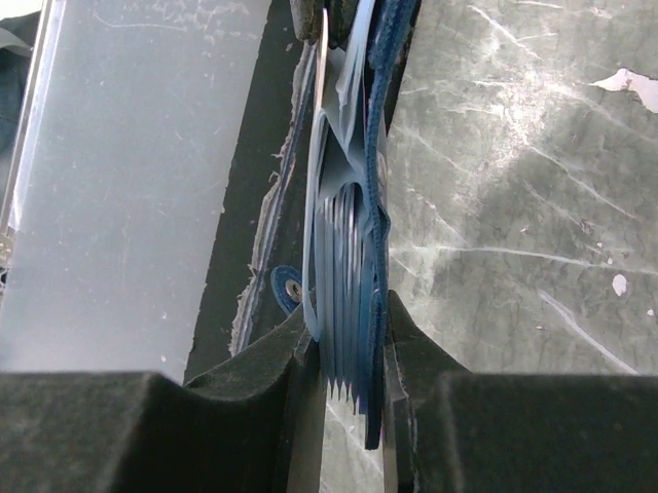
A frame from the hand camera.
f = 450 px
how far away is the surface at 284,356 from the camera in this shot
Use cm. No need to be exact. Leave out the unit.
9
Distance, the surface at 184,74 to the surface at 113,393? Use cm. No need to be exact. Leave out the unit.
40
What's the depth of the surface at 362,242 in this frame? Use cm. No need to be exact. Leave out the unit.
10
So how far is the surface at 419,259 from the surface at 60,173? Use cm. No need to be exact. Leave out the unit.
46
